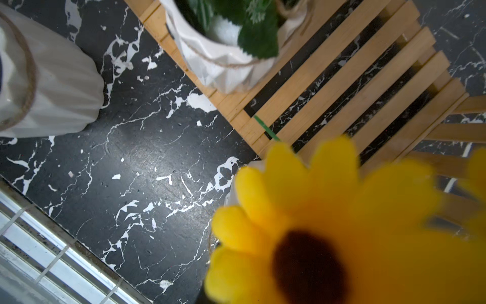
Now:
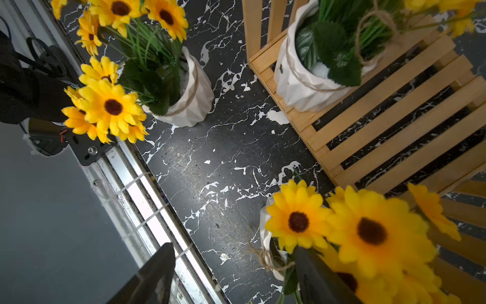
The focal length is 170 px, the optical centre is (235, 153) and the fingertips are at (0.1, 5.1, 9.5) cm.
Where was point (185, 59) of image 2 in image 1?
out of view
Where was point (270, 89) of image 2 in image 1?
[181, 64]
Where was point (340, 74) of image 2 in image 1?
[256, 36]
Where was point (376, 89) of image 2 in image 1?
[317, 52]
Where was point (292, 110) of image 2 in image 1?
[216, 92]
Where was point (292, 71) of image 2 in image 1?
[181, 34]
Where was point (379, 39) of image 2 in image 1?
out of view
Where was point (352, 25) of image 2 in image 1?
out of view
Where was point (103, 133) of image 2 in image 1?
out of view
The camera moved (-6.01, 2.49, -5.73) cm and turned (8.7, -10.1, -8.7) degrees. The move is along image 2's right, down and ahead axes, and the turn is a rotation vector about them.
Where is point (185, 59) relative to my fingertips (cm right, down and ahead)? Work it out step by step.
In image 1: out of view, so can't triangulate
Depth by eye ≈ 19.5 cm
Right of the camera ≈ -5.8 cm
Down from the camera ≈ -10.1 cm
From the fingertips = (right, down, depth) − fingertips = (-5.8, -10.1, 19.5) − (0.1, 5.1, 9.5) = (-5.9, -15.2, 10.0) cm
Between the fingers? no
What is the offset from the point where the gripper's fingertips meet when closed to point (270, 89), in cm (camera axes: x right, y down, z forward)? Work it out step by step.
In image 1: (181, 64)
Lens distortion: small
Without the rotation = (181, 64) rotated by (-8.7, 10.1, 8.7) degrees = (226, 93)
Shift in x = 226 − 270 = -44 px
Pixels from centre = 226 − 235 = -9 px
Depth = (focal length × move right − pixels from centre × move ahead) ÷ shift = (170 × (-6.01) − (-9) × (-5.73)) ÷ (-44) = (-1021.7 − 51.57) ÷ (-44) = -1073.27 ÷ (-44) = 24.4 cm
Right of the camera ≈ 5.0 cm
Down from the camera ≈ -8.6 cm
From the fingertips = (right, down, depth) − fingertips = (5.0, -8.6, 24.4) − (0.1, 5.1, 9.5) = (4.9, -13.7, 14.9) cm
Between the fingers? no
